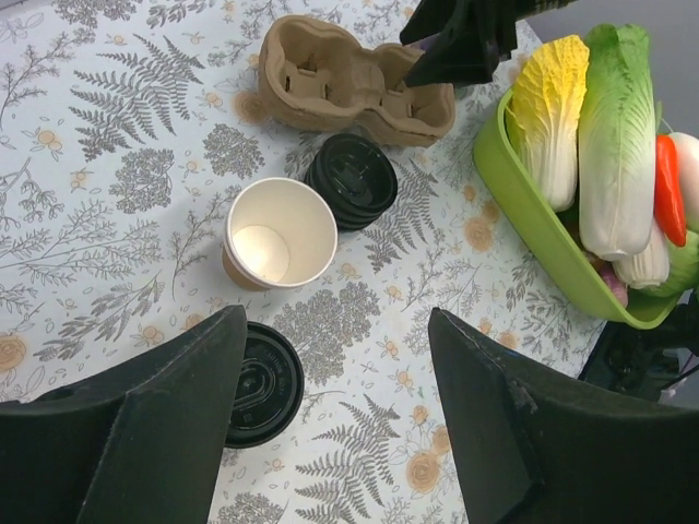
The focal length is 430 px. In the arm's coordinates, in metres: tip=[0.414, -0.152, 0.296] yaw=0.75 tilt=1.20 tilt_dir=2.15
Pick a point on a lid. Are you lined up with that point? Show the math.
Lid: at (270, 382)
Where the gripper would land if lowered vertically: (218, 363)
Gap right in the picture ≈ 0.022 m
Gap up in the picture ≈ -0.018 m
Picture right, in the arm's axes = (cos(yaw), sin(yaw)) = (cos(0.75), sin(0.75)) = (0.732, 0.682)
Picture up, in the arm's axes = (-sin(yaw), cos(yaw)) = (-0.682, 0.732)
Move = gap right × picture right + gap up × picture up = 0.022 × (0.732, 0.682) + (-0.018) × (-0.682, 0.732) = (0.028, 0.002) m
Target = tip + move = (0.414, -0.152) + (0.028, 0.002) = (0.442, -0.150) m
Distance to move = √(0.028² + 0.002²) = 0.028 m
Lined up (within 0.02 m)? 0.028 ≥ 0.02, so no
